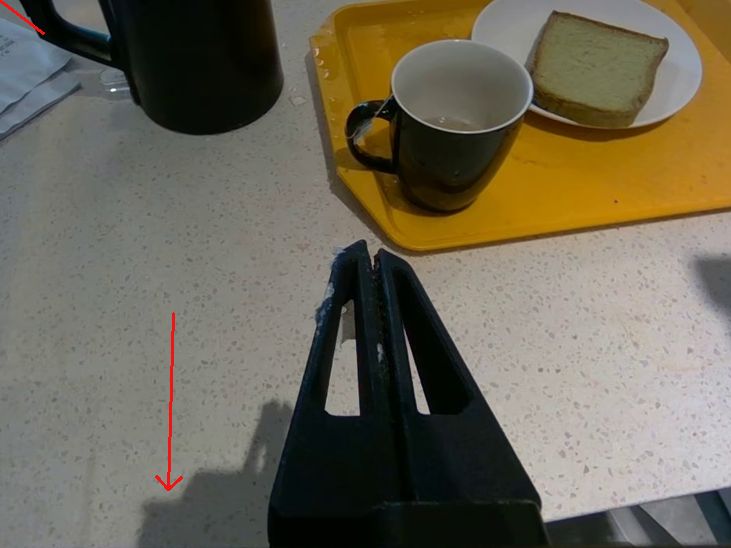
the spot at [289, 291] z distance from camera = 35.7 cm
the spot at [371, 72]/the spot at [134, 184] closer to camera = the spot at [134, 184]
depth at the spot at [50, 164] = 40.4 cm
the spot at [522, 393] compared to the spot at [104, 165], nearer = the spot at [522, 393]
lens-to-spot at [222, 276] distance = 36.0 cm
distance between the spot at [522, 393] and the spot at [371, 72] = 32.3 cm
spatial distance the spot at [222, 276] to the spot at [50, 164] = 19.1 cm
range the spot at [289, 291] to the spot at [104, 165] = 20.0 cm
